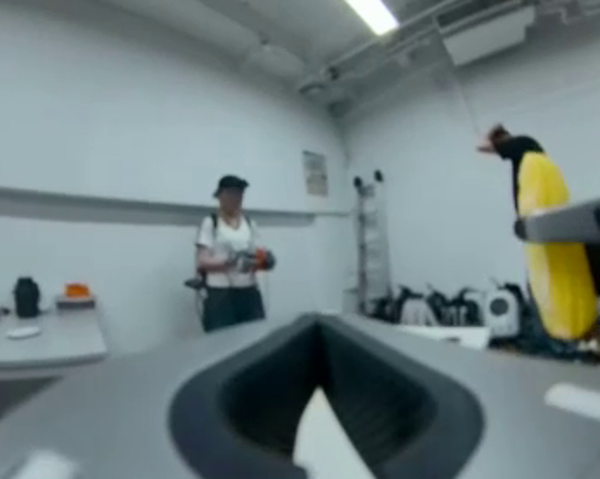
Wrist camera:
depth of the spot at x=498, y=274
Answer in metres.
Answer: about 2.45 m
Range to the spot at x=296, y=275? Answer in metres.
Answer: about 2.93 m
does the spot at x=268, y=239 sit further than 1 m away from the lens
Write 1 for yes and 0 for no.
Answer: 1
The spot at x=268, y=239 from the spot at x=388, y=52, distance? Answer in metres.
Answer: about 2.56 m
distance from camera to the spot at x=388, y=52? Answer in metres.
Answer: about 2.44 m
Any idea how far the spot at x=296, y=275 is from the spot at x=139, y=236? Answer in metres.
Answer: about 1.65 m
